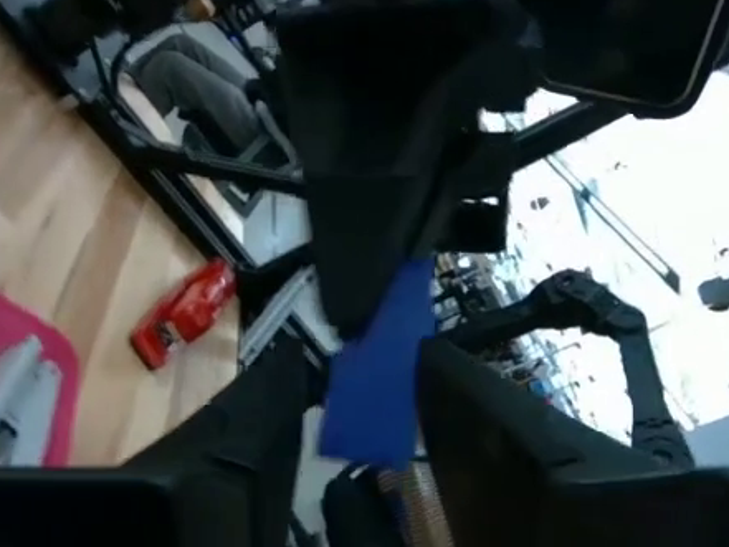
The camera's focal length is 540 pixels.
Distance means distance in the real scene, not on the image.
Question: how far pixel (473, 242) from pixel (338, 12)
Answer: 3.2 in

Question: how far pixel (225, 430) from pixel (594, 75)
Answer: 7.4 in

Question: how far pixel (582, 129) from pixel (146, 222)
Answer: 19.7 in

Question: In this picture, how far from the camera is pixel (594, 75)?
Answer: 7.8 in

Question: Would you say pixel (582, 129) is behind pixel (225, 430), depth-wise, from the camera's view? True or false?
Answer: true

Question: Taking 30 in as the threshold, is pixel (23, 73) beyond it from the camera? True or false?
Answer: false

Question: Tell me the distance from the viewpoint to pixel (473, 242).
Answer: 6.7 in

